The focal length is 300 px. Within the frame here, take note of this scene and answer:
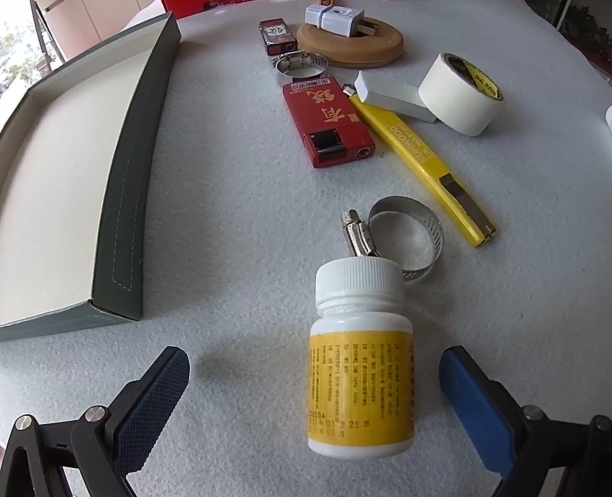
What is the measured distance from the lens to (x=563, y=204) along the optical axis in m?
0.134

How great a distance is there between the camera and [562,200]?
0.136 metres

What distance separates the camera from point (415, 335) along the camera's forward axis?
11.2cm

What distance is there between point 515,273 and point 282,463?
13.6 cm

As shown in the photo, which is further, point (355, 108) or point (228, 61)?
point (228, 61)

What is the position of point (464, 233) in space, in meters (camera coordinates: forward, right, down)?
(0.127, 0.074, -0.008)

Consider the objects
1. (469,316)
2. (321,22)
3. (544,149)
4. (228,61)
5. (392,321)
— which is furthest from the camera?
(228,61)

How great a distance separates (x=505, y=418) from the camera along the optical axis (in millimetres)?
58

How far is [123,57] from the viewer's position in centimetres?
22.1

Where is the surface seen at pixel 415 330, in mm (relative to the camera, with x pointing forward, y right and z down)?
(113, 45, 33)

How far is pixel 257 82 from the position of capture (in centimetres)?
18.5

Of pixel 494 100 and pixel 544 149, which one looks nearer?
pixel 494 100

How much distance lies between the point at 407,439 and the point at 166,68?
281 millimetres

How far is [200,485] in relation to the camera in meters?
0.089

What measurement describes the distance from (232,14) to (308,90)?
0.693ft

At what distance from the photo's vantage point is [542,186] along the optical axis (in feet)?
0.460

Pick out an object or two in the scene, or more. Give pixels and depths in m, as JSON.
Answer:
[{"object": "steel hose clamp", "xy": [398, 236], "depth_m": 0.131}, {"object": "yellow utility knife", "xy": [423, 160], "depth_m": 0.138}, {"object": "green box", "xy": [126, 166], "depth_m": 0.126}, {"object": "white tape roll", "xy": [459, 93], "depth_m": 0.128}, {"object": "grey block", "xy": [392, 95], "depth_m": 0.145}, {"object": "red lighter box", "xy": [323, 122], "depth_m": 0.148}]

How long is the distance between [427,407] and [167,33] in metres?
0.319
